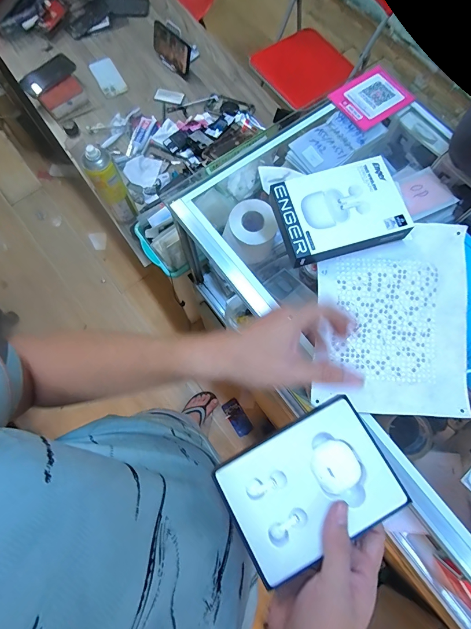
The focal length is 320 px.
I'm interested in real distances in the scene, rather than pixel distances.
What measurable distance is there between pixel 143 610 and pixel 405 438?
0.60 meters

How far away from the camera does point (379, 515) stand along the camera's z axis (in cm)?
29.7

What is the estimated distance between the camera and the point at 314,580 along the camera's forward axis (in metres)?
0.28

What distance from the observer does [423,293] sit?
44.4 centimetres

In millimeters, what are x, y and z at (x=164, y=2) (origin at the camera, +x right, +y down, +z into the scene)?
(-228, -1004, 1045)

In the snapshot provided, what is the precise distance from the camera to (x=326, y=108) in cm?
56.9

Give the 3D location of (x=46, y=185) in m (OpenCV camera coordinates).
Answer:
(-0.981, -0.670, 1.680)

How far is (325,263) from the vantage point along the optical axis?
44.1cm

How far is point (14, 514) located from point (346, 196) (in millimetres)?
453

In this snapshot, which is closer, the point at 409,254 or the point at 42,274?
the point at 409,254

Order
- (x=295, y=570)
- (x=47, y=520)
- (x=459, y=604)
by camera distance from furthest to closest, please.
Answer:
(x=459, y=604) > (x=295, y=570) > (x=47, y=520)

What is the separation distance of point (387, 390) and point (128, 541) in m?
0.35

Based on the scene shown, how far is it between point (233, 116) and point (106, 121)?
36.7 centimetres

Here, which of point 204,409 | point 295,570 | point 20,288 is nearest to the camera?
point 295,570

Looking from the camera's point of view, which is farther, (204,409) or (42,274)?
(42,274)

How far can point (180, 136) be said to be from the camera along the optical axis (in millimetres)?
895

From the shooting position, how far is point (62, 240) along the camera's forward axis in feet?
5.42

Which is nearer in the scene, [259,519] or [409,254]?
[259,519]

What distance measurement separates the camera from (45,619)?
0.529 feet

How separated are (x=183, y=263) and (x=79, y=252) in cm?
114.1

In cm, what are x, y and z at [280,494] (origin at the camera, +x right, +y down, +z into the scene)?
(4.3, 17.1, 30.7)

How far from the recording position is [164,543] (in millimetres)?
253

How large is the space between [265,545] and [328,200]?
397 mm
